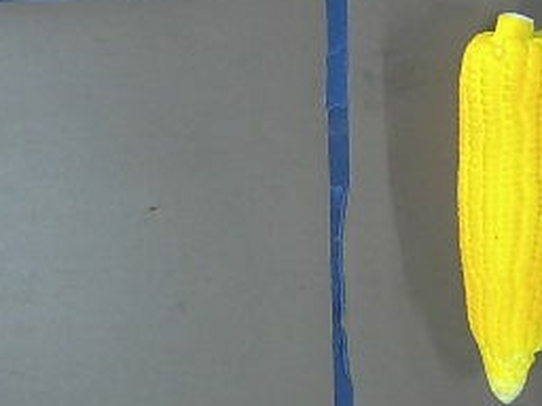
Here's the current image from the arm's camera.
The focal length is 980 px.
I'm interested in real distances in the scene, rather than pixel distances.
The vector from the spot at pixel (x=524, y=91) to the spot at pixel (x=392, y=81) has a length of 2.8 in.
The range from the camera to the spot at pixel (x=458, y=117) is 18.6 in.
From the viewpoint of this photo, the spot at pixel (x=392, y=81) is 18.5 in away.
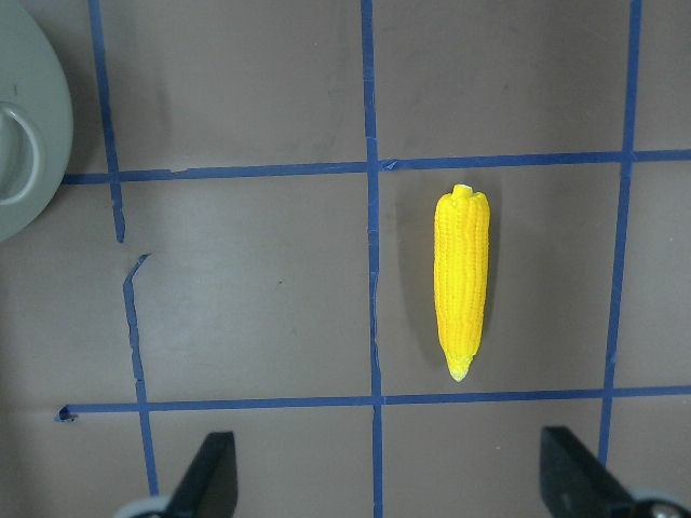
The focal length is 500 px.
The vector from the spot at pixel (x=472, y=328) to the spot at pixel (x=380, y=31) has a length of 11.0 in.
The range from the camera to the spot at pixel (x=642, y=110) is 17.9 in.
From the viewpoint of this photo, the spot at pixel (x=554, y=80) is 17.7 in away.
